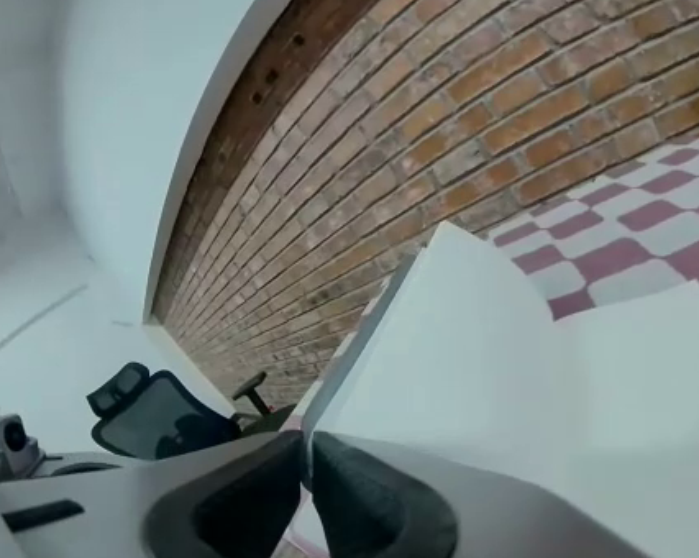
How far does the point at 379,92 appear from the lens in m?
0.49

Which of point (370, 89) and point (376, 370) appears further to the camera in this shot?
point (370, 89)

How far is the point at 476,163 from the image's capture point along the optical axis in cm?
48.0

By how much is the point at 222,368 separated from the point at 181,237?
1.13 metres

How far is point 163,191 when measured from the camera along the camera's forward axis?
0.73 metres

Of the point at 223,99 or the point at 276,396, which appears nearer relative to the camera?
the point at 223,99

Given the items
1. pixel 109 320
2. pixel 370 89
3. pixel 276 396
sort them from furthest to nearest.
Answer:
pixel 109 320 > pixel 276 396 > pixel 370 89

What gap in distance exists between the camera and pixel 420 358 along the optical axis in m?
0.12

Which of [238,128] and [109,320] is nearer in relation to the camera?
[238,128]

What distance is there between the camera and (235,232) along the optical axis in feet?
2.87

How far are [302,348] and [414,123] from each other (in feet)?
2.96

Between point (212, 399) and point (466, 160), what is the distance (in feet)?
8.82

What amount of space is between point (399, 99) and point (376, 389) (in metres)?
0.57

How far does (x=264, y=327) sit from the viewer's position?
3.589 ft

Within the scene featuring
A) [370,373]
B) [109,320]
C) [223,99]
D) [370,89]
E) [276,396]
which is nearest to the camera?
[370,373]

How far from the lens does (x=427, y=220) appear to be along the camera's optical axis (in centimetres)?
58.2

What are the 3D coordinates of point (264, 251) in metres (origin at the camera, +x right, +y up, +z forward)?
(-0.300, 0.102, 0.859)

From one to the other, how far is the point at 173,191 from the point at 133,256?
782 millimetres

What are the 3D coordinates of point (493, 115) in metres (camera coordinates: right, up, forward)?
(0.285, 0.317, 0.425)

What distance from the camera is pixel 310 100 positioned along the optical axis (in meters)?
0.55

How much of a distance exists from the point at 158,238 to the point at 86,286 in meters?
1.83

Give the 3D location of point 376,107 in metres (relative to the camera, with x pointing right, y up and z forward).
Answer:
(0.069, 0.376, 0.504)

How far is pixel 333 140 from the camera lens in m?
0.58
